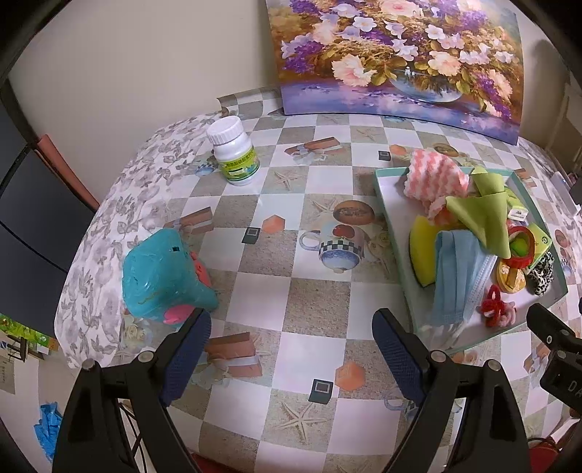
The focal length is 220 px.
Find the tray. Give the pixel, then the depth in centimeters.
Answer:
(391,233), 22.6 centimeters

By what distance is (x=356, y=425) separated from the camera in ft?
0.524

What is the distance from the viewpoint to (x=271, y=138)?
39.2 centimetres

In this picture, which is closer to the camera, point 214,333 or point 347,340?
point 347,340

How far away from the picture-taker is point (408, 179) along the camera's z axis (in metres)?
0.255

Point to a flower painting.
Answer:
(397,55)

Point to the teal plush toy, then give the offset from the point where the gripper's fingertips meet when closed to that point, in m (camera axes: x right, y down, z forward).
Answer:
[164, 273], offset (-0.113, -0.014, 0.048)

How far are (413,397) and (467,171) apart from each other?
13.51 inches

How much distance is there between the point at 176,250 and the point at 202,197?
18.0 cm

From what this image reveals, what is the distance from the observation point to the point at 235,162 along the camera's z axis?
0.961ft

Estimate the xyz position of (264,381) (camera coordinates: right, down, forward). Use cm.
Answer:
(-2.5, 13.4, 19.8)

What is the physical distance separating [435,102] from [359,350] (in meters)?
0.484

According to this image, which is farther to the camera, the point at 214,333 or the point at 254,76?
the point at 254,76

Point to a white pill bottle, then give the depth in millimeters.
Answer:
(235, 155), 283 millimeters

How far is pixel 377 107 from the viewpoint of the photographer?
367 mm

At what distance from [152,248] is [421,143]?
441 millimetres

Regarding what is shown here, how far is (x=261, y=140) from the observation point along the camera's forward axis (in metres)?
0.394

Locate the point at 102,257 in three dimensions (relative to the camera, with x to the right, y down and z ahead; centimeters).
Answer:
(-38.5, 1.4, 33.9)

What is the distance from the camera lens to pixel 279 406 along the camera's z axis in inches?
7.20

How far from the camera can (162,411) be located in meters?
0.044

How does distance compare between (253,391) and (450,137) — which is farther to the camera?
(450,137)
